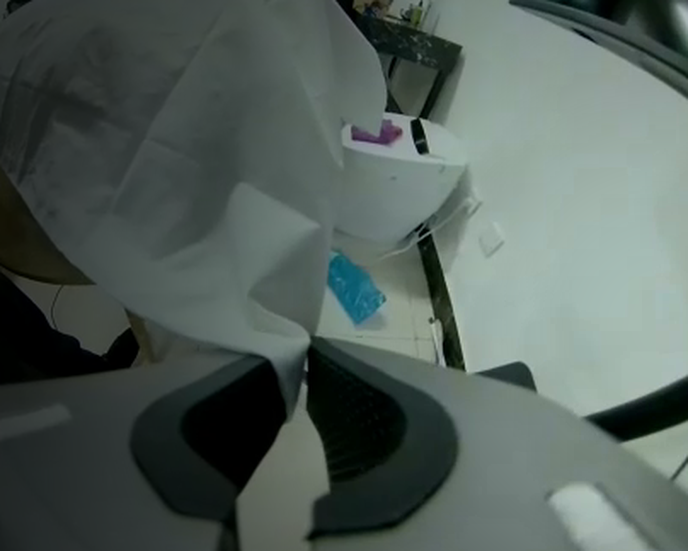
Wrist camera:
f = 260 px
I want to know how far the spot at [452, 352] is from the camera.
~99.0 cm
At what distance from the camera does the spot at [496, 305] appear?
~82.1 cm
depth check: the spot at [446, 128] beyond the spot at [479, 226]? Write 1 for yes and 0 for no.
1
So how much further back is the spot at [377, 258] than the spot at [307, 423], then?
~41.3 cm
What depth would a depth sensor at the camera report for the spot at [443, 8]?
~95.9 cm
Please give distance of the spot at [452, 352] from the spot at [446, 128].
~98.3 cm
